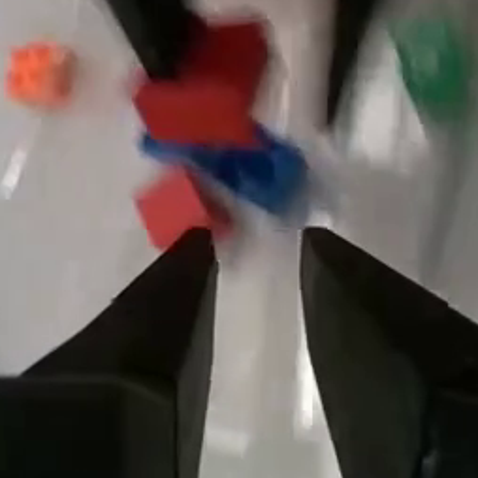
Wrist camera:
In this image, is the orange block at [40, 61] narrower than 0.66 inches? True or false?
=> False
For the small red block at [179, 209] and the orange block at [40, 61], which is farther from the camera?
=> The orange block
